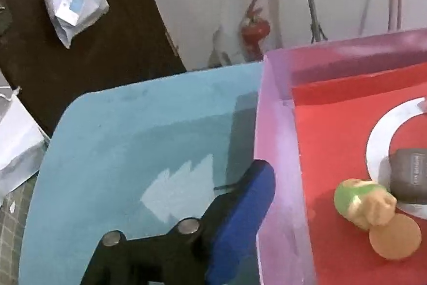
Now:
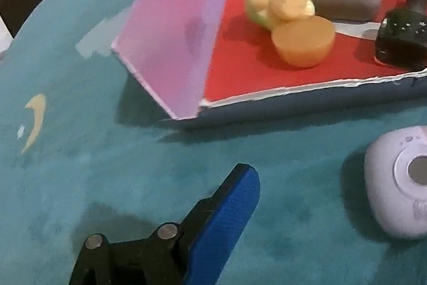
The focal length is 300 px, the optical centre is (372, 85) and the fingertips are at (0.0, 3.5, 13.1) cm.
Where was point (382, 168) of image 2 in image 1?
out of view
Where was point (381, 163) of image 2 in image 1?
out of view
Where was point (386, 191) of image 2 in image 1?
out of view
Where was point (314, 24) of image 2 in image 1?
[402, 226]
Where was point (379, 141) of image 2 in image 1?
out of view
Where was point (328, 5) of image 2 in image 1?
[406, 194]
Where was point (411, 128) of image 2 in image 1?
out of view
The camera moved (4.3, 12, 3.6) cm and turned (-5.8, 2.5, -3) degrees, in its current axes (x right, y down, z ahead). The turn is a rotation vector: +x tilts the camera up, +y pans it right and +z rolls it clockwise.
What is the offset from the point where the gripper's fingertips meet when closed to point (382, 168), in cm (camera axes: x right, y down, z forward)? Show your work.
In image 1: out of view, so can't triangulate
Depth by eye ~ 12.0 cm
Right of the camera = (x - centre x) * depth / focal length = (382 - 372) * 12.0 / 300 = 0.4 cm
Down from the camera = (y - centre y) * depth / focal length = (168 - 85) * 12.0 / 300 = 3.3 cm
From the fingertips = (right, down, depth) - fingertips = (0.4, 3.3, 12.0) - (0.0, 3.5, 13.1) = (0.4, -0.2, -1.1) cm
If I closed now, would that point be between the fingertips? yes
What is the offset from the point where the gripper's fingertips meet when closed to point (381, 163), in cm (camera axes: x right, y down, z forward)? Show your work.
In image 1: out of view, so can't triangulate
Depth by eye ~ 12.2 cm
Right of the camera = (x - centre x) * depth / focal length = (381 - 372) * 12.2 / 300 = 0.4 cm
Down from the camera = (y - centre y) * depth / focal length = (163 - 85) * 12.2 / 300 = 3.2 cm
From the fingertips = (right, down, depth) - fingertips = (0.4, 3.2, 12.2) - (0.0, 3.5, 13.1) = (0.4, -0.3, -0.9) cm
If I closed now, would that point be between the fingertips? yes
